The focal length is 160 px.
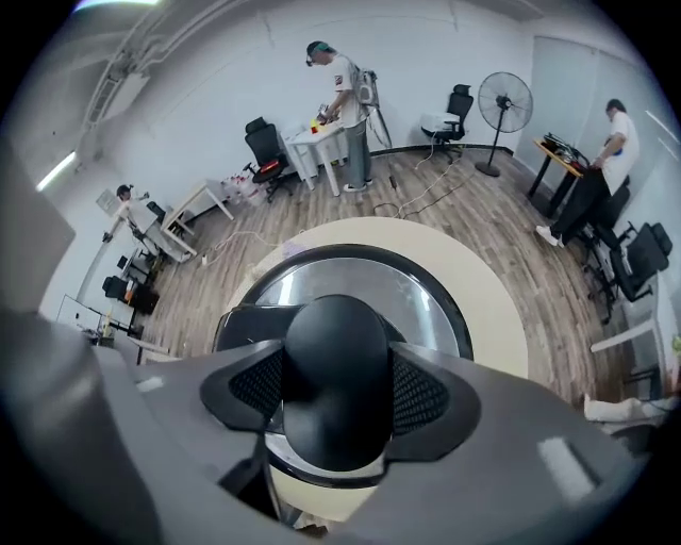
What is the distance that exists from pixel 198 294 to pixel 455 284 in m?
2.740

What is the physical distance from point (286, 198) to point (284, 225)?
0.669m

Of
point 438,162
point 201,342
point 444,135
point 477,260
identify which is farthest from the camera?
point 438,162

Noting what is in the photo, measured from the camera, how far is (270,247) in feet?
6.125

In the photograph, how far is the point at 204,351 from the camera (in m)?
1.345

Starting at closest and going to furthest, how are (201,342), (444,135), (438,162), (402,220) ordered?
(402,220)
(201,342)
(444,135)
(438,162)

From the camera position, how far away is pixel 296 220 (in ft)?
6.574

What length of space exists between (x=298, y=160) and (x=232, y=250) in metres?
1.576

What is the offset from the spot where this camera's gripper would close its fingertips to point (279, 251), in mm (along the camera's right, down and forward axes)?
(-242, -115, 541)

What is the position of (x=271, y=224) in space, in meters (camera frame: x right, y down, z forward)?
(-0.945, -0.600, 2.129)

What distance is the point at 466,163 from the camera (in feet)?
6.153

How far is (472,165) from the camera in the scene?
1819 millimetres

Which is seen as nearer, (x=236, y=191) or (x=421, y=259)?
(x=421, y=259)

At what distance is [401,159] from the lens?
7.336 ft

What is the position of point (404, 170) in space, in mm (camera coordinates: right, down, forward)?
(955, -1387, 2030)

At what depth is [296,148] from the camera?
1781mm

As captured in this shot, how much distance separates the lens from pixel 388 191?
6.082 ft

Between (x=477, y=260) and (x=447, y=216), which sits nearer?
(x=477, y=260)

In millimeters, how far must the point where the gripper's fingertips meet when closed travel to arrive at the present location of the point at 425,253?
486

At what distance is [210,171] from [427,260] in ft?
12.610

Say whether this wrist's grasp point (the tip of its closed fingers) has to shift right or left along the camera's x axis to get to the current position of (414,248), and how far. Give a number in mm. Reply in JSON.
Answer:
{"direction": "right", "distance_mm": 260}

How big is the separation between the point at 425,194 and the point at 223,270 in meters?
2.742

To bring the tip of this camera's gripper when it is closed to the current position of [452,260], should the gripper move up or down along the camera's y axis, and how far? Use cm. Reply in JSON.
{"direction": "up", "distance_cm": 7.3}

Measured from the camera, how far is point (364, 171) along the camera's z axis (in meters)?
1.808

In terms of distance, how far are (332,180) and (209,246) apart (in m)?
2.369

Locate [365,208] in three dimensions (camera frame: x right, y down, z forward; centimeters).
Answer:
(30.9, -68.1, 179.1)
